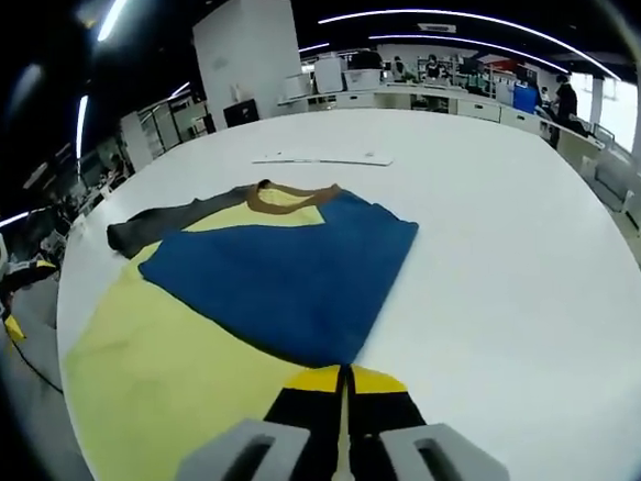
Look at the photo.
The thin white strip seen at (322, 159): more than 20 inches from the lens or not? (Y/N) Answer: N
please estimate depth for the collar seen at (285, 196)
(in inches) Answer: 11.6
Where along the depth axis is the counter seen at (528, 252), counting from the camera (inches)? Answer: 6.0
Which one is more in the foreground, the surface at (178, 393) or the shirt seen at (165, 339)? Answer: surface at (178, 393)
